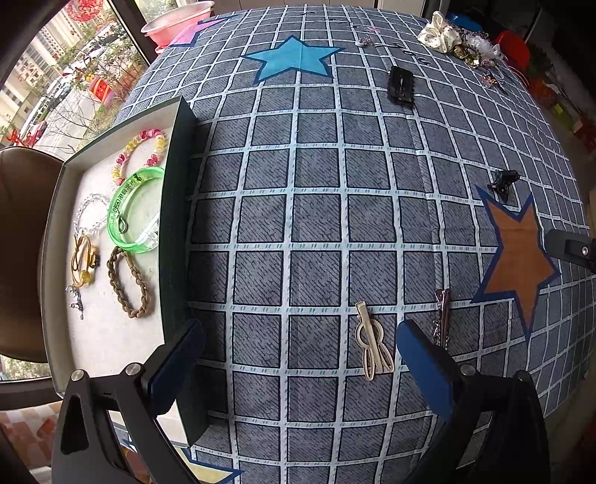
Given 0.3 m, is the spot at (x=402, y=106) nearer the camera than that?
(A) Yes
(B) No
(A) Yes
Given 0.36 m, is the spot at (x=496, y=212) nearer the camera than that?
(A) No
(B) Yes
(B) Yes
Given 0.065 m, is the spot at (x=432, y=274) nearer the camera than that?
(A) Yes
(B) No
(B) No
